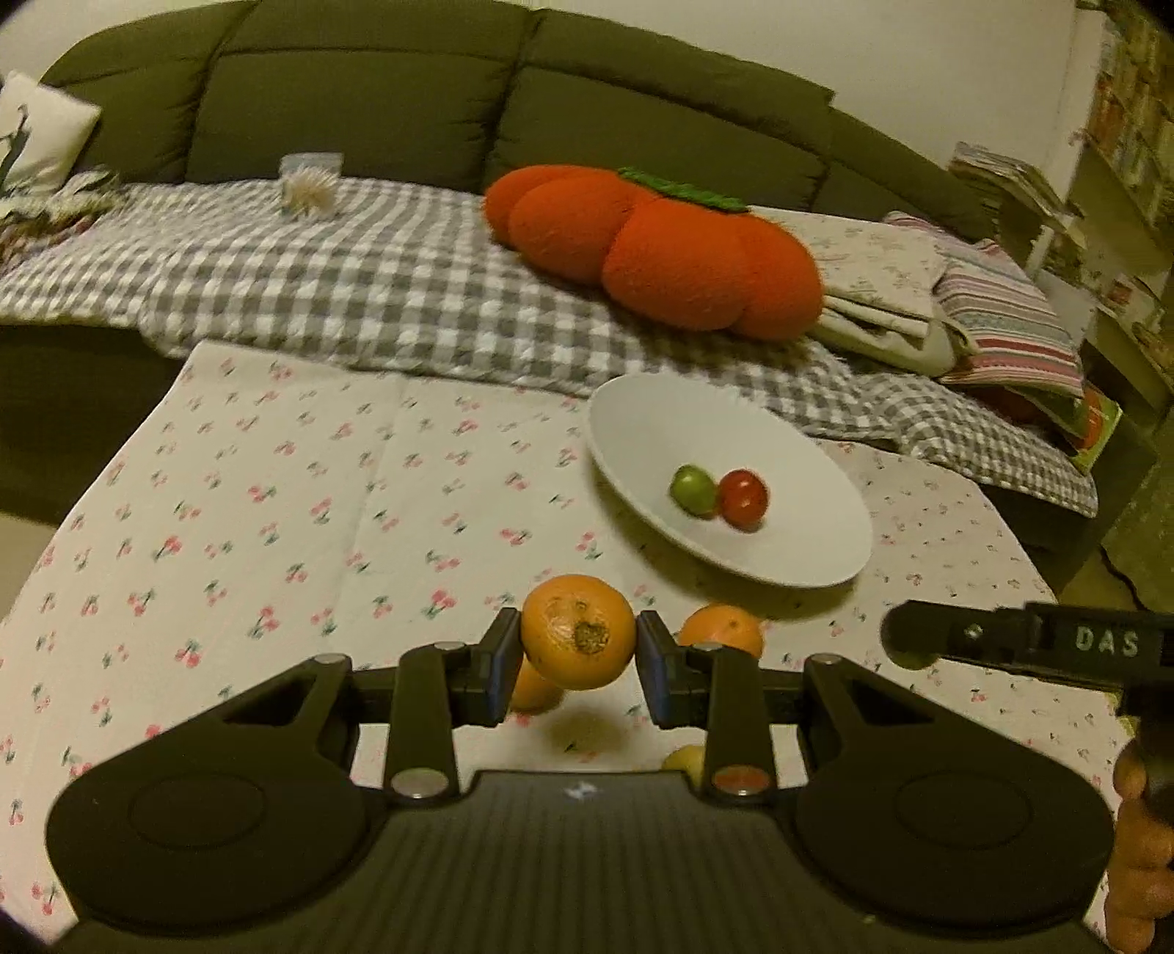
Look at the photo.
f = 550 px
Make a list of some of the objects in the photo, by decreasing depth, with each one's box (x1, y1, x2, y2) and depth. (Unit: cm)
1. folded beige cloth: [809, 307, 966, 378], 60.4 cm
2. folded beige cloth: [824, 294, 930, 340], 58.8 cm
3. striped pillow: [885, 213, 1084, 398], 58.3 cm
4. checkered blanket: [0, 179, 1096, 514], 40.4 cm
5. orange pumpkin pillow: [484, 165, 823, 342], 40.3 cm
6. white plate: [588, 373, 872, 588], 34.6 cm
7. red tomato: [718, 470, 769, 530], 33.4 cm
8. green lime: [670, 465, 718, 518], 33.0 cm

